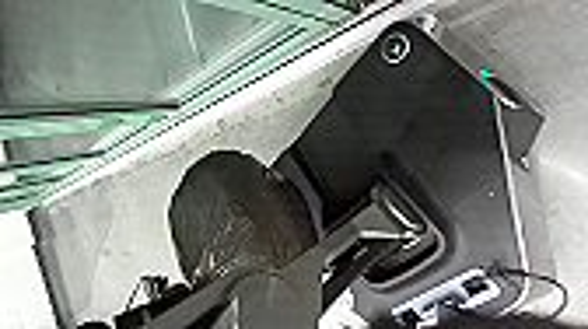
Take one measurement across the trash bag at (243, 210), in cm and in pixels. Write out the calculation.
Actual span ≈ 23.5 cm
Edges: (174, 229), (299, 196)
Span in the image = √((299 − 174)² + (229 − 196)²) = 129 px
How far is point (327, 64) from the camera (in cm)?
115.1
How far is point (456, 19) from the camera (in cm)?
80.5
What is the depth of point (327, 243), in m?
0.459
